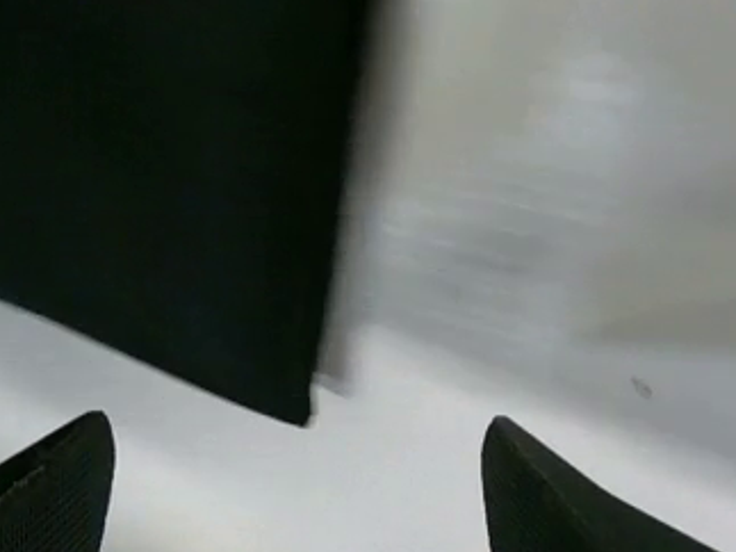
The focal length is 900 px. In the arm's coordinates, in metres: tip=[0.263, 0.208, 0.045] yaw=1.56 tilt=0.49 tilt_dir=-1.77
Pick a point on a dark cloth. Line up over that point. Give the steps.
Dark cloth: pixel (28, 28)
Going straight down, the gripper lands at: (388, 302)
Gap right in the picture ≈ -0.073 m
Gap up in the picture ≈ 0.041 m
Picture right, in the arm's axes = (cos(yaw), sin(yaw)) = (cos(1.56), sin(1.56)) = (0.011, 1.000)
Picture up, in the arm's axes = (-sin(yaw), cos(yaw)) = (-1.000, 0.011)
Move = gap right × picture right + gap up × picture up = -0.073 × (0.011, 1.000) + 0.041 × (-1.000, 0.011) = (-0.042, -0.073) m
Goal = tip + move = (0.263, 0.208) + (-0.042, -0.073) = (0.221, 0.135) m
Distance to move = √((-0.042)² + (-0.073)²) = 0.084 m
Lined up before the move (within 0.02 m)? 0.084 ≥ 0.02, so no
